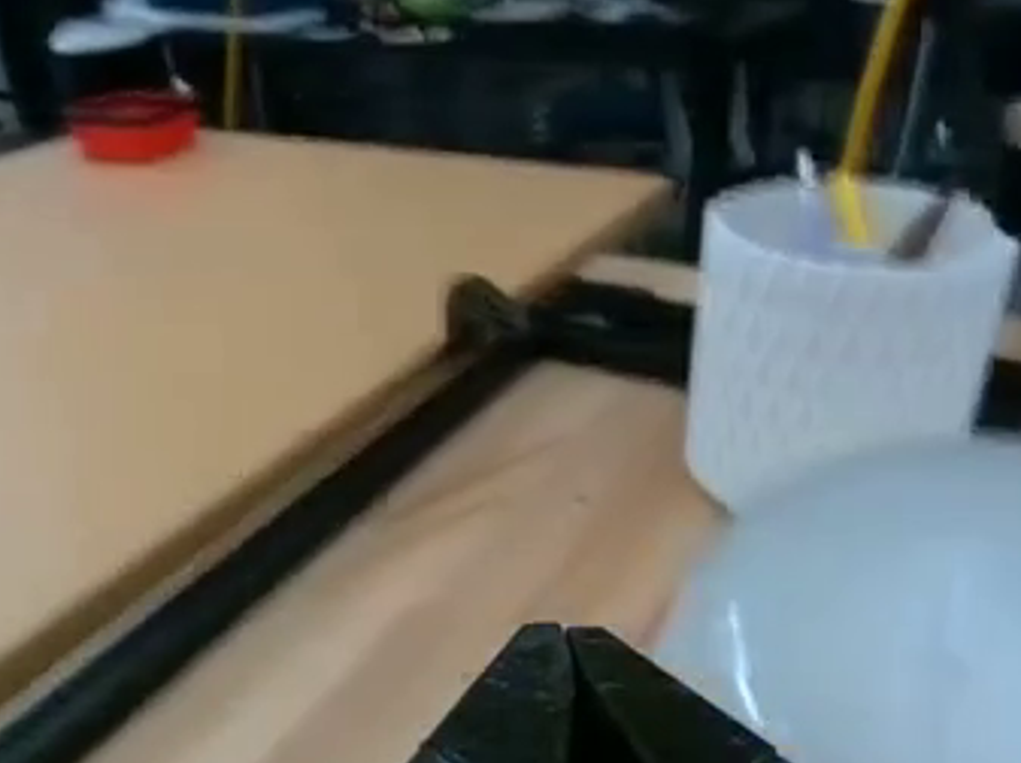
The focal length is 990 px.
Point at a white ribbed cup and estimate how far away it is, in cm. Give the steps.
Location: (843, 340)
Edge pixels: (693, 339), (986, 365)
Apparent size = sqrt((986 - 693)^2 + (365 - 339)^2) = 294 px
True size: about 11.2 cm
Depth = focal length * true size / apparent size = 990 * 11.2 / 294 = 37.7 cm
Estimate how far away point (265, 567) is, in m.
0.40
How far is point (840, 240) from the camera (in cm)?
42.6
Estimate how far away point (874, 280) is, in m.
0.35
